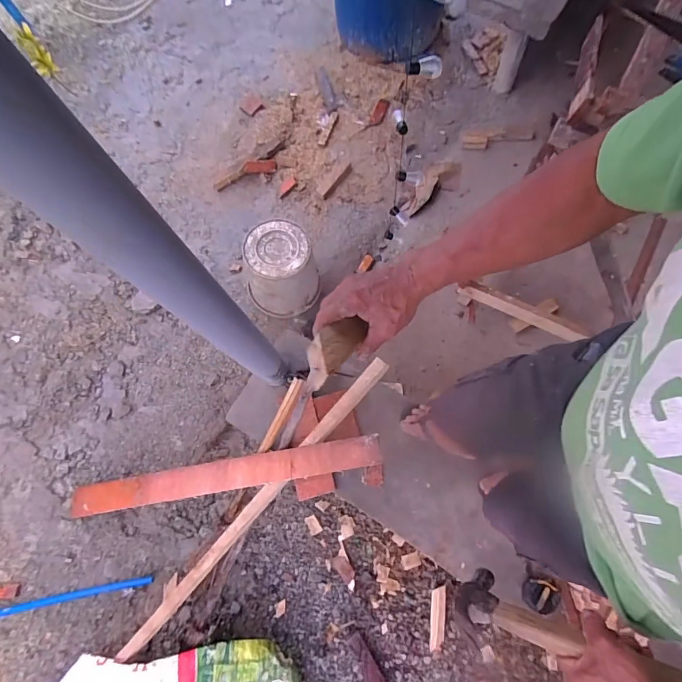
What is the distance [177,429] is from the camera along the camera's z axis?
163.8 cm

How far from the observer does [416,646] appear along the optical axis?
1.369 meters

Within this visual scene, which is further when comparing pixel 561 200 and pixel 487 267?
pixel 487 267

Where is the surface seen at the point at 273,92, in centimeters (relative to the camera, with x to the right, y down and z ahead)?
(-35.8, -131.9, 224.5)

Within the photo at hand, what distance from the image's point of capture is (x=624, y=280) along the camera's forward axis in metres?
1.309

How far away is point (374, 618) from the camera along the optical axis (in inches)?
55.12

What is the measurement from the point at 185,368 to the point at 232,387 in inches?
8.17

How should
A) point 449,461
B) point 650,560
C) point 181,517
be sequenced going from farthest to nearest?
1. point 181,517
2. point 449,461
3. point 650,560

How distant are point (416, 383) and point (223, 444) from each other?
2.680 ft

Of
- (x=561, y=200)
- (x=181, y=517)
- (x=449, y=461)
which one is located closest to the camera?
(x=561, y=200)

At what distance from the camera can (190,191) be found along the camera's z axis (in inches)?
81.51

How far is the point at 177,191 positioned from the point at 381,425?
1584 mm

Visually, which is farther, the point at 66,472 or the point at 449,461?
the point at 66,472

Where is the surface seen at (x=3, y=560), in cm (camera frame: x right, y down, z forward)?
(-116.6, 76.1, 146.2)

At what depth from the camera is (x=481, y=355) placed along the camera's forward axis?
1.746m

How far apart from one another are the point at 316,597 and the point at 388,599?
0.812 feet

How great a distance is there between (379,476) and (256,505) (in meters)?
0.350

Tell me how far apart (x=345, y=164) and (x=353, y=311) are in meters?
1.817

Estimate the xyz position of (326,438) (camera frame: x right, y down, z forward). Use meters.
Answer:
(-0.040, 0.266, 1.145)

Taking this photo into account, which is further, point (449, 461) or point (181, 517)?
point (181, 517)

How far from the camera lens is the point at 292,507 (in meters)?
1.565

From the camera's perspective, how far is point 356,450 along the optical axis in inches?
41.57

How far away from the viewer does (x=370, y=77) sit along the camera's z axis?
227.5 centimetres
